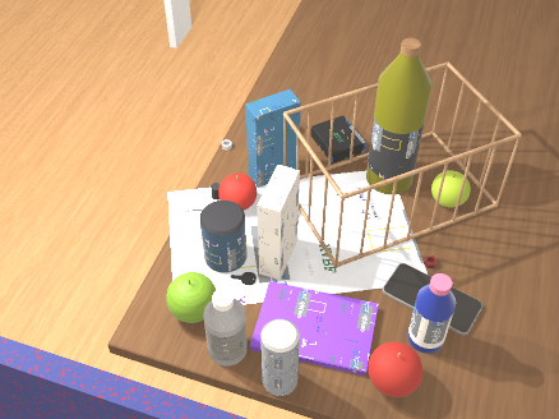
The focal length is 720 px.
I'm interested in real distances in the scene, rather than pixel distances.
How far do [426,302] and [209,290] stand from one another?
33.1cm

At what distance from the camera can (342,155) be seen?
1.392 metres

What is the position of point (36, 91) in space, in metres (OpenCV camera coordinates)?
(-0.942, -0.457, 2.745)

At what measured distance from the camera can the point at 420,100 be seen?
1177 millimetres

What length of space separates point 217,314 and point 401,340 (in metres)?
0.306

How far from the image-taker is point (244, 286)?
3.963ft

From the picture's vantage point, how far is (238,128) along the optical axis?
4.801 feet

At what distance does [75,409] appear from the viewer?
1.798 feet

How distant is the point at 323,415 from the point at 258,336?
0.510 ft

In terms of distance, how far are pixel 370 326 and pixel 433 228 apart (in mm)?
241

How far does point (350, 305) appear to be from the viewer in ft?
3.835

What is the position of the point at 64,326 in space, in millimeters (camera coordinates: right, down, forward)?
(-616, 334, 2062)

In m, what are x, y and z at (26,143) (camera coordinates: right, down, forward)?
(-0.911, -0.236, 2.554)

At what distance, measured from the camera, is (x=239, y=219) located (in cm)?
116.1

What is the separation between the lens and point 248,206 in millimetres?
1290

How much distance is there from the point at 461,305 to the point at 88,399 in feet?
2.565

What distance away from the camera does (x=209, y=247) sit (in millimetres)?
1179
